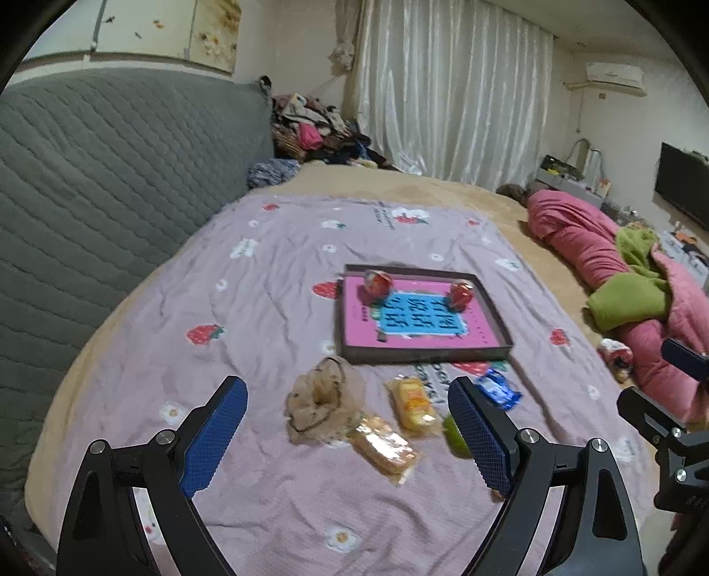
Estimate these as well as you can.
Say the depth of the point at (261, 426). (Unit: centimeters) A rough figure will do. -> 31 cm.
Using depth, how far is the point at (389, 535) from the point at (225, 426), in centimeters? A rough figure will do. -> 24 cm.
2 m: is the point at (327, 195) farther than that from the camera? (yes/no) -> No.
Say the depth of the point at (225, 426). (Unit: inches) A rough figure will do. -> 4 in.
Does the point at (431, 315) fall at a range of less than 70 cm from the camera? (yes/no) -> Yes.
